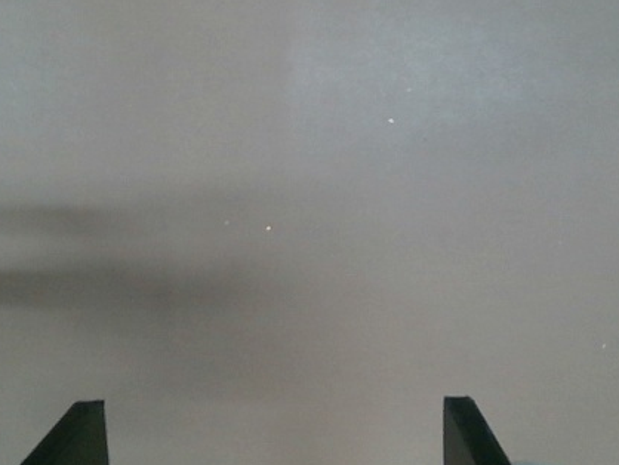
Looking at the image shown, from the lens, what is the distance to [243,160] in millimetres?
606

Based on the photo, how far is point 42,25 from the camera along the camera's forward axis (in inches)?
22.92

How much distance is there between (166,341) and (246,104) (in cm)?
27.7

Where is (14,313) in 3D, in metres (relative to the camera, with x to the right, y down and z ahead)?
(-0.330, 0.090, 0.644)

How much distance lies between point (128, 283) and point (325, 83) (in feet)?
1.00

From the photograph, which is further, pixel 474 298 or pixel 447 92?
pixel 474 298

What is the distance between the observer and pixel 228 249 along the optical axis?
62.5cm

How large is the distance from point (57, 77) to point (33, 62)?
0.094 feet

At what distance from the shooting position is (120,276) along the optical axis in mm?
633

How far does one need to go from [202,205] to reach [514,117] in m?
0.34

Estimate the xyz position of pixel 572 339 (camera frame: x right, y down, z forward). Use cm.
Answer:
(29.0, 11.8, 63.6)

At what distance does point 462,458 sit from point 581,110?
542 mm

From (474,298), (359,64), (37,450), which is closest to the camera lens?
(37,450)

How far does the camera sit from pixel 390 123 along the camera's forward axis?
59.5 centimetres

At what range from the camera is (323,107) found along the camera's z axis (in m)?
0.59

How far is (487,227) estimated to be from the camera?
2.013 ft

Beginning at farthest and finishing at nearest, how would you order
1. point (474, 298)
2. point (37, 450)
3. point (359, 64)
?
point (474, 298)
point (359, 64)
point (37, 450)

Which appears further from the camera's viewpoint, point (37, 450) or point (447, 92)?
point (447, 92)

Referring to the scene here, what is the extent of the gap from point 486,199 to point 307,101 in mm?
217

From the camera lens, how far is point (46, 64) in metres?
0.59

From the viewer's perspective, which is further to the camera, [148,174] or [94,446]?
[148,174]

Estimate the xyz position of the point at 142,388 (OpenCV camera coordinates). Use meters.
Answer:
(-0.188, 0.176, 0.658)

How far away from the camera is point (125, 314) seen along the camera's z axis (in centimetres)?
64.2
